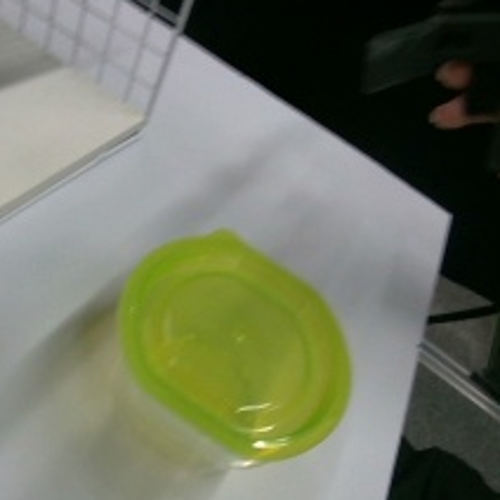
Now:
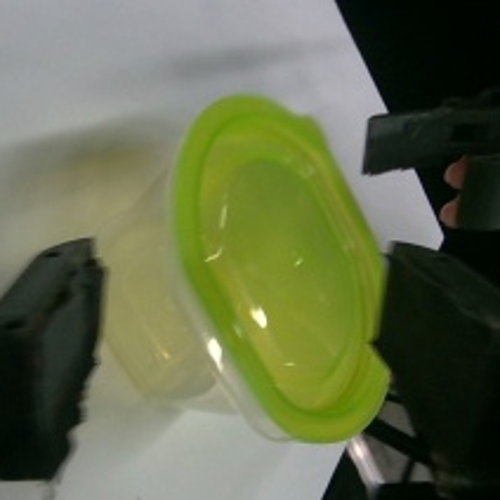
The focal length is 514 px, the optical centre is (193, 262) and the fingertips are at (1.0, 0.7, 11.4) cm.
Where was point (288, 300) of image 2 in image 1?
[240, 367]
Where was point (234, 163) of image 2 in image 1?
[167, 291]
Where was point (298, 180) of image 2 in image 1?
[225, 275]
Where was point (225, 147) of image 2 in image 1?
[158, 286]
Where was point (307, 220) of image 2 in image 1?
[243, 301]
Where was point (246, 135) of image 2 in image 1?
[172, 268]
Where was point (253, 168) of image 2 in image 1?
[184, 286]
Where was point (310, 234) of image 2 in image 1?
[246, 311]
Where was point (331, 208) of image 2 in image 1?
[262, 281]
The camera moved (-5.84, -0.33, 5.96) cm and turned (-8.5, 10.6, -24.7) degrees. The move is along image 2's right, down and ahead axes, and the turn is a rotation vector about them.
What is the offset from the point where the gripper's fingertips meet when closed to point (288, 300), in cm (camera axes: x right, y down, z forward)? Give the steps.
In image 1: (240, 367)
Lens distortion: small
Corrected for the turn = (240, 367) rotated by (8.5, -10.6, 24.7) degrees = (116, 282)
Shift in x = 116 − 288 = -172 px
Pixels from centre = 116 − 193 = -77 px
Depth = (focal length × move right − pixels from centre × move ahead) ÷ shift = (514 × (-5.84) − (-77) × 5.96) ÷ (-172) = (-3001.76 − (-458.92)) ÷ (-172) = -2542.84 ÷ (-172) = 14.8 cm
Right of the camera = (x − centre x) × depth ÷ focal length = (288 − 193) × 14.8 ÷ 514 = 2.7 cm
Down from the camera = (y − centre y) × depth ÷ focal length = (300 − 262) × 14.8 ÷ 514 = 1.1 cm
From the fingertips = (right, down, depth) − fingertips = (2.7, 1.1, 14.8) − (1.0, 0.7, 11.4) = (1.7, 0.4, 3.4) cm
Between the fingers? no
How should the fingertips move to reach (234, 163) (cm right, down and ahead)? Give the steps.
In image 1: (167, 291)
Lens distortion: small
Corrected for the turn = (167, 291) rotated by (8.5, -10.6, 24.7) degrees = (79, 182)
Shift in x = 79 − 234 = -155 px
Pixels from centre = 79 − 193 = -114 px
Depth = (focal length × move right − pixels from centre × move ahead) ÷ shift = (514 × (-5.84) − (-114) × 5.96) ÷ (-155) = (-3001.76 − (-679.44)) ÷ (-155) = -2322.32 ÷ (-155) = 15.0 cm
Right of the camera = (x − centre x) × depth ÷ focal length = (234 − 193) × 15.0 ÷ 514 = 1.2 cm
Down from the camera = (y − centre y) × depth ÷ focal length = (163 − 262) × 15.0 ÷ 514 = -2.9 cm
From the fingertips = (right, down, depth) − fingertips = (1.2, -2.9, 15.0) − (1.0, 0.7, 11.4) = (0.2, -3.6, 3.6) cm
Between the fingers? no
